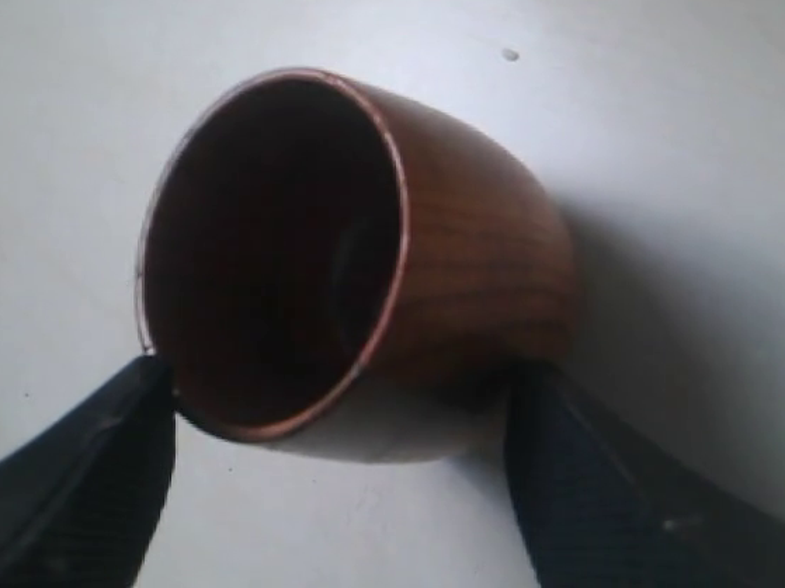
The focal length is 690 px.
Q1. How far does the hand need to go straight ahead to be even with the wooden cup?
A1. 6.3cm

